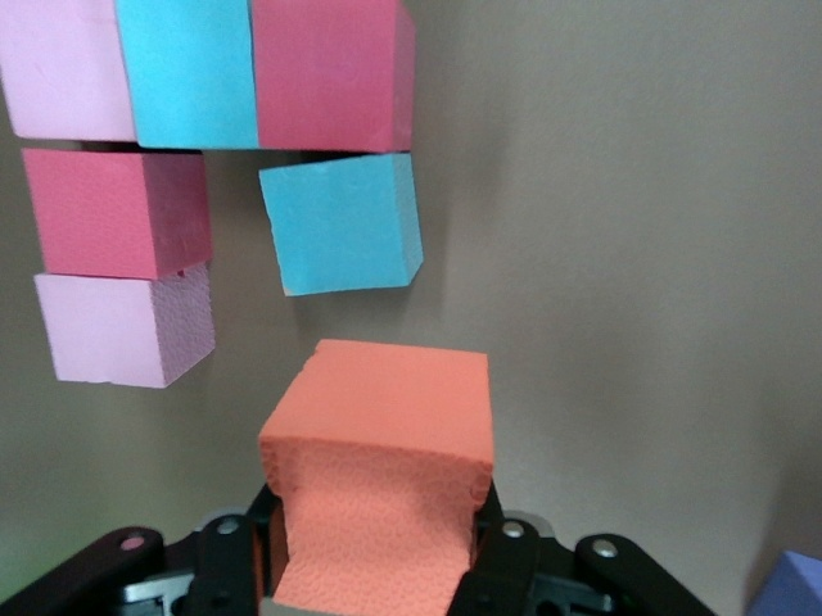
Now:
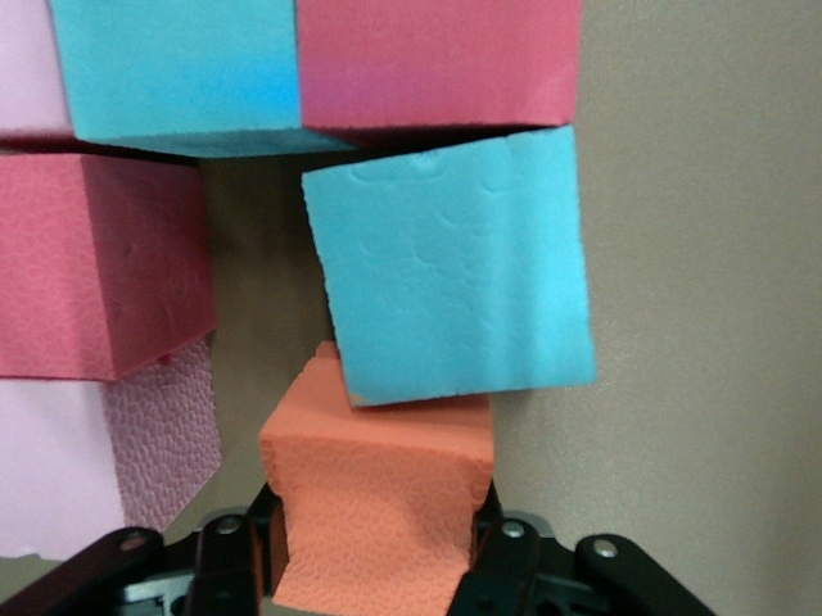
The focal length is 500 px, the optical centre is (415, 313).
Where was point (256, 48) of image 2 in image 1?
[235, 105]
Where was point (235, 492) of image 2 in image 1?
[224, 366]
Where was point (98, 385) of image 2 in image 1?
[147, 282]
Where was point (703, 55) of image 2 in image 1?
[503, 102]
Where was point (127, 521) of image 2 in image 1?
[161, 362]
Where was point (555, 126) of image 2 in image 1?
[383, 153]
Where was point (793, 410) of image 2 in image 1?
[562, 318]
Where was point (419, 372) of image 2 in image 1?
[320, 278]
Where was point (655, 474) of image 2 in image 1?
hidden
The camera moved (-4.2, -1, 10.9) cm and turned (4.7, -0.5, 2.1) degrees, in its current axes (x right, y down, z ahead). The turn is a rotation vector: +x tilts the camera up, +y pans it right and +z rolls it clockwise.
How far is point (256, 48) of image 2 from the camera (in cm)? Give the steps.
Match in image 1: (235, 105)
Lens distortion: small
Without the rotation = (235, 105) rotated by (-4.7, 0.5, -2.1) degrees = (239, 159)
Disparity in y = 159 - 48 = 111 px
Pixels from centre = 159 - 313 = -154 px
Depth = (focal length * move down - pixels from centre * move ahead) / disparity = (500 * (-1) - (-154) * 10.9) / 111 = (-500 - (-1678.6)) / 111 = 1178.6 / 111 = 10.6 cm
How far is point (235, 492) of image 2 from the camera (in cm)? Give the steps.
Match in image 1: (224, 366)
Lens distortion: small
Without the rotation = (224, 366) rotated by (-4.7, 0.5, -2.1) degrees = (229, 415)
Disparity in y = 415 - 492 = -77 px
Pixels from centre = 415 - 313 = 102 px
Depth = (focal length * move down - pixels from centre * move ahead) / disparity = (500 * (-1) - 102 * 10.9) / (-77) = (-500 - 1111.8) / (-77) = -1611.8 / (-77) = 20.9 cm
